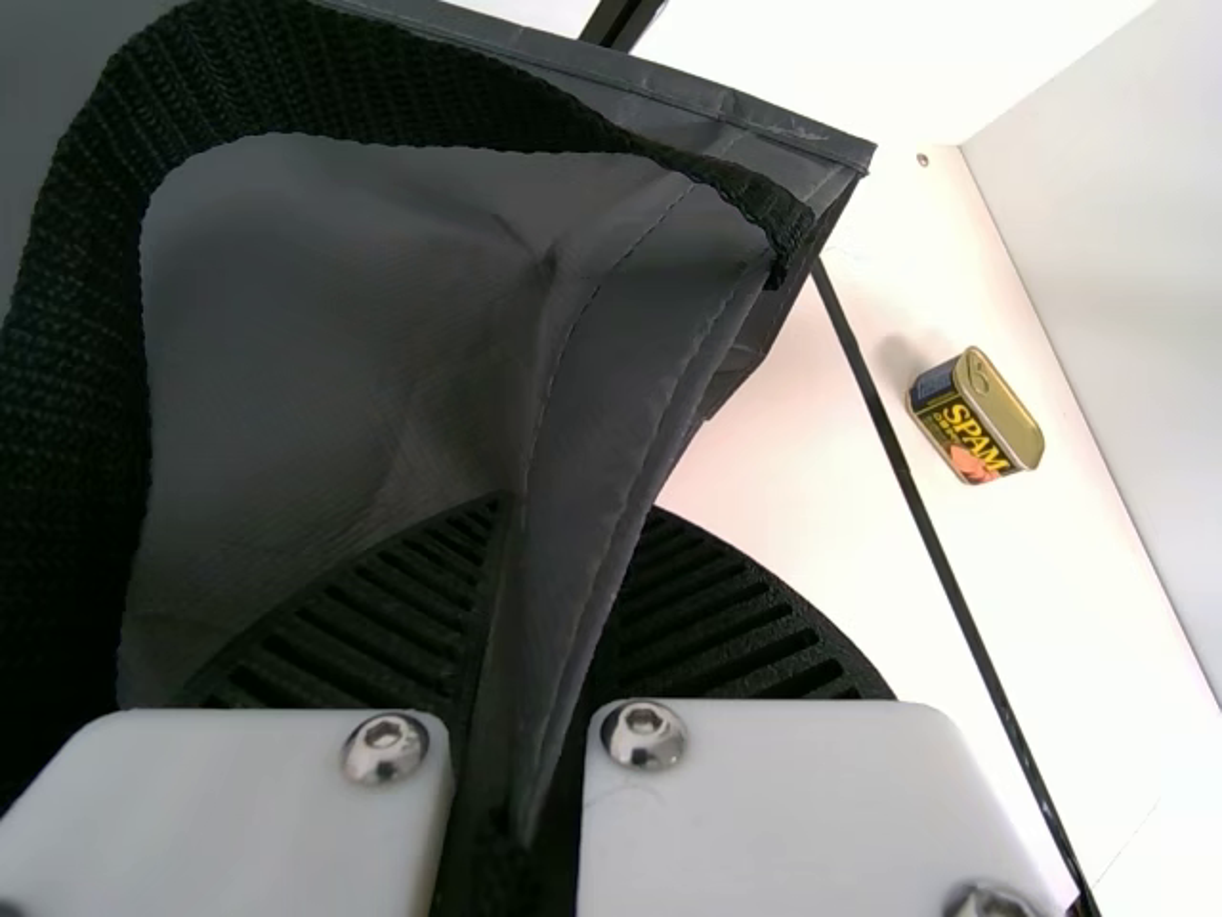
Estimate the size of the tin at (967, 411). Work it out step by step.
True size ≈ 9.6 cm
Endpoints: (935, 368), (1014, 473)
Size in pixels = √((1014 − 935)² + (473 − 368)²) = 131 px
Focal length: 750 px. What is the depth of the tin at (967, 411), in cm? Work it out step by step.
Distance from the camera = focal length × true size ÷ size in pixels = 750 × 9.6 ÷ 131 = 55.0 cm
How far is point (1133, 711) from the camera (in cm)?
59.0
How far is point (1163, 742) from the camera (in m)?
0.600
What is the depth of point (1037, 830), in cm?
49.2
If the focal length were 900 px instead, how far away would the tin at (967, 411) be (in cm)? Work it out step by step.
Distance from the camera = focal length × true size ÷ size in pixels = 900 × 9.6 ÷ 131 = 66.0 cm
